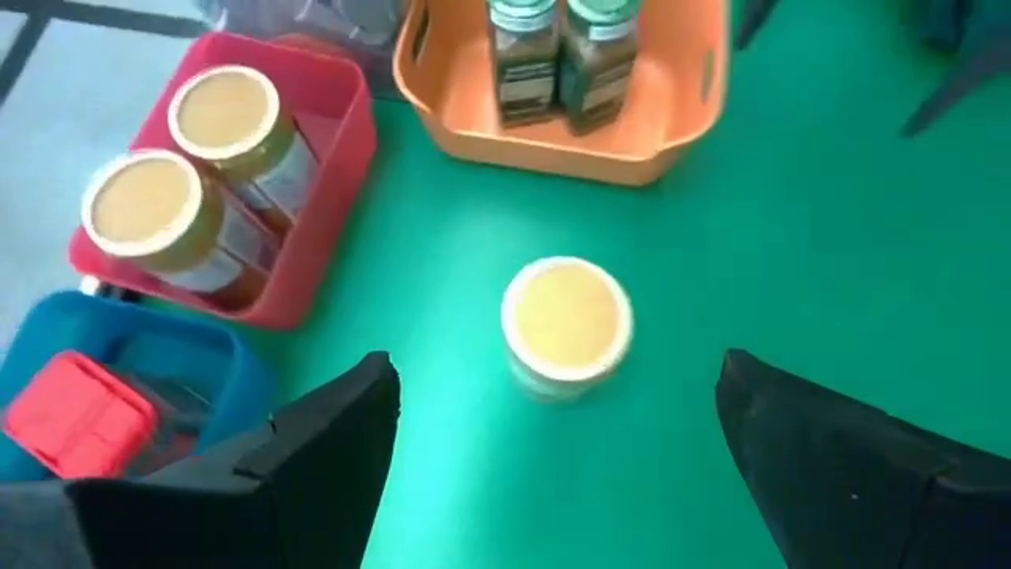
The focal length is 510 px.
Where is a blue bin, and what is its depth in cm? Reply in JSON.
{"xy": [155, 345], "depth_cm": 34.8}
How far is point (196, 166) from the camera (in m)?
0.272
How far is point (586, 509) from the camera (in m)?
0.316
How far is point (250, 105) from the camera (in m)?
0.276
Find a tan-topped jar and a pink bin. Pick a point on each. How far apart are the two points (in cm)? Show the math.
Tan-topped jar: pixel (233, 127), depth ≈ 27.2 cm
Pink bin: pixel (318, 79), depth ≈ 36.5 cm
Difference across the image ≈ 6.4 cm
Depth difference = 36.5 - 27.2 = 9.3 cm
Straight-line distance = √(difference across the image² + depth difference²) = √(6.4² + 9.3²) = 11.3 cm
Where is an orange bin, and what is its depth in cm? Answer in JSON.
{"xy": [668, 68], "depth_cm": 40.3}
